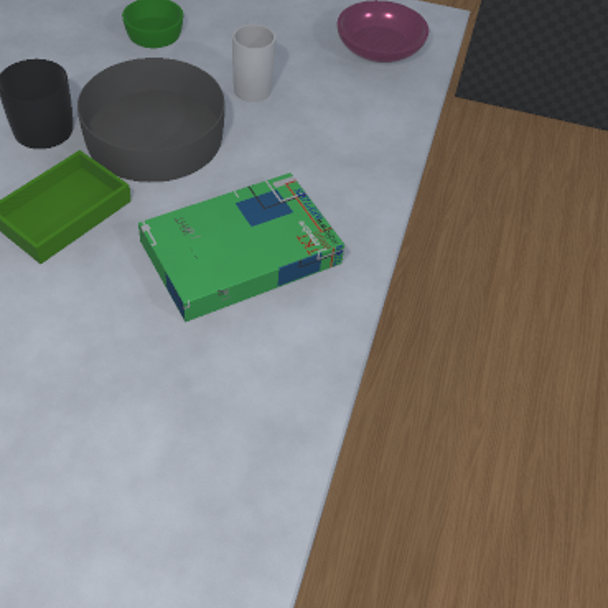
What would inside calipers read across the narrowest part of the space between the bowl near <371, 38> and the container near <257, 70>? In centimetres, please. 9.2
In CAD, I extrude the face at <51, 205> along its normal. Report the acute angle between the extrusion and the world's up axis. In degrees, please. 0
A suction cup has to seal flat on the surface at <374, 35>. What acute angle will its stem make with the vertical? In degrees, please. 1
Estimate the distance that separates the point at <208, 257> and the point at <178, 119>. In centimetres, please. 20.4
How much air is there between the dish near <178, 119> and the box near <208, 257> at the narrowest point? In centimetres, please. 5.7
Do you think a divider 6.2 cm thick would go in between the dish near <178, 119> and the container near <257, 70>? No.
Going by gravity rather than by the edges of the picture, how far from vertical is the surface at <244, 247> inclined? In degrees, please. 90
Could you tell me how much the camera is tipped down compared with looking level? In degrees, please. 52
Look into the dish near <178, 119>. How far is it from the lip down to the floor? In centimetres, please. 3.7
